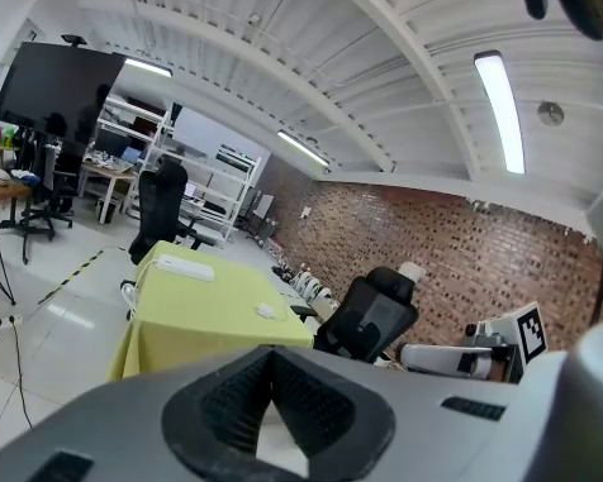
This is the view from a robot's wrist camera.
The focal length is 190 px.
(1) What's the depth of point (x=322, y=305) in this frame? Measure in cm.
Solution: 277.6
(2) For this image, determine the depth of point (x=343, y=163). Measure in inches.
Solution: 171.9
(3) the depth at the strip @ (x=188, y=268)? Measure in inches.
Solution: 24.4
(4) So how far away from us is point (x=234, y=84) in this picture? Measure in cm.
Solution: 268.1
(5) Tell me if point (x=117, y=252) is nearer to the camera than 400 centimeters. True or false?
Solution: true
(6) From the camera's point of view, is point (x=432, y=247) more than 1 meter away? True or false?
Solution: true
